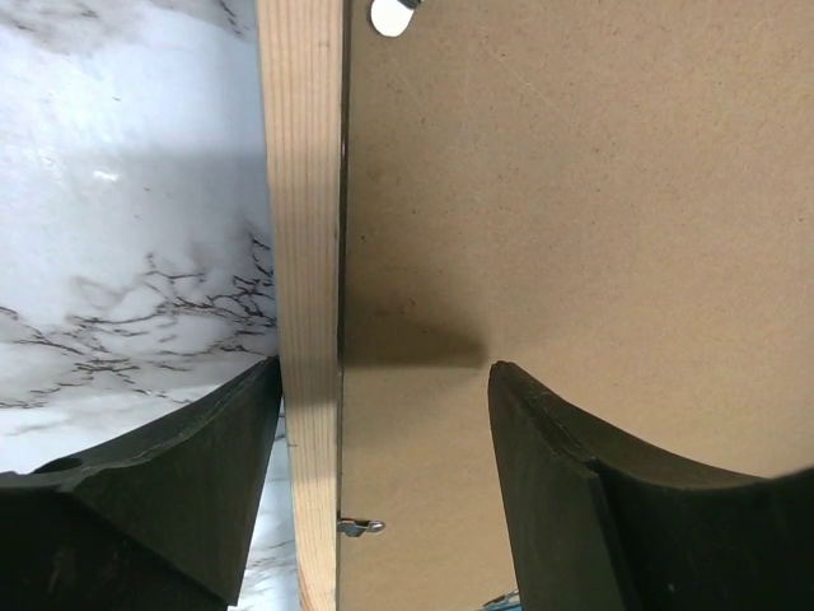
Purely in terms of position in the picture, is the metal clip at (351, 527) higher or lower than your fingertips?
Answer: In the picture, the metal clip at (351, 527) appears lower than the fingertips.
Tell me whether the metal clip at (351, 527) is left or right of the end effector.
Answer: Going by the photo, left.
